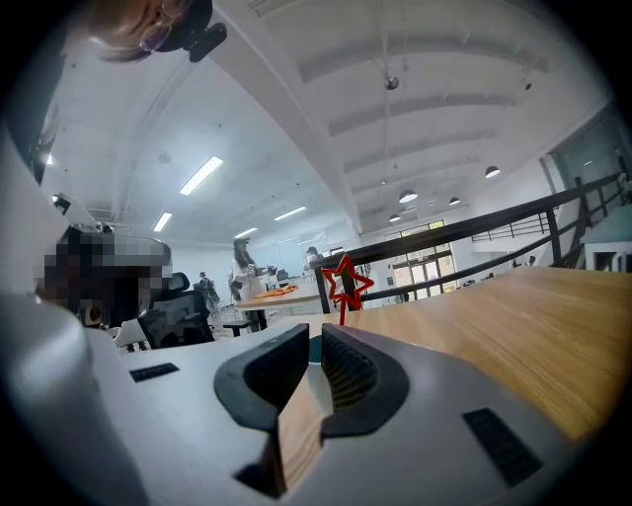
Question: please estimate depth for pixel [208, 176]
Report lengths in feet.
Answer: approx. 10.4 ft

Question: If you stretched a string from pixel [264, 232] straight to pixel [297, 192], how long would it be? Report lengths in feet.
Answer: approx. 8.9 ft

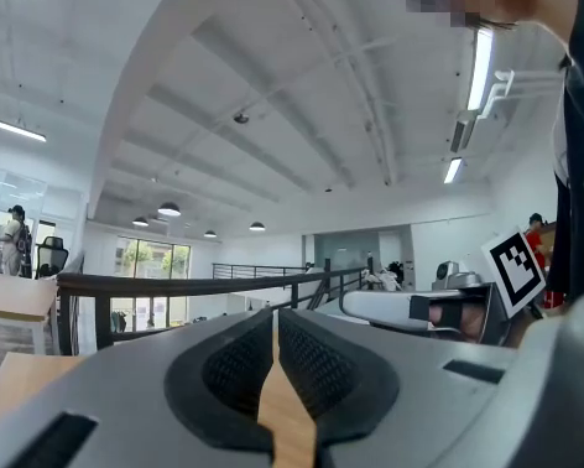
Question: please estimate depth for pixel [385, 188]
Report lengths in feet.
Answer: approx. 18.0 ft

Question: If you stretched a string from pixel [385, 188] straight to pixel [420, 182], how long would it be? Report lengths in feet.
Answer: approx. 3.5 ft

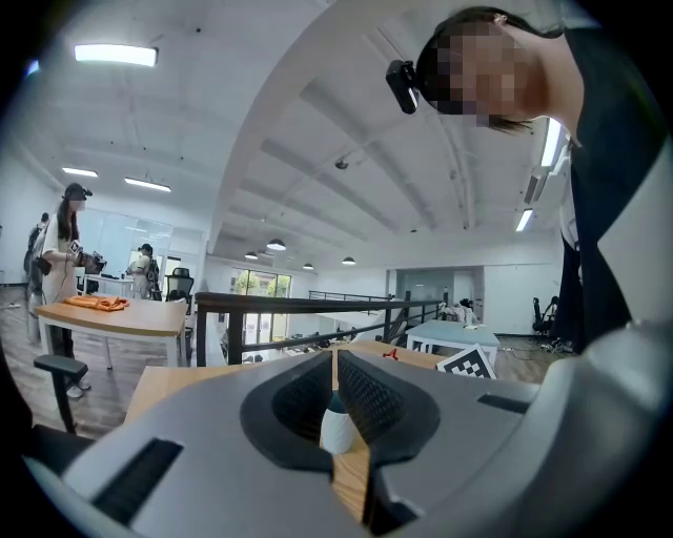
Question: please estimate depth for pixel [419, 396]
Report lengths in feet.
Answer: approx. 0.3 ft

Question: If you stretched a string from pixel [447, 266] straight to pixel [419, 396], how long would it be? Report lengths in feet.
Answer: approx. 20.2 ft

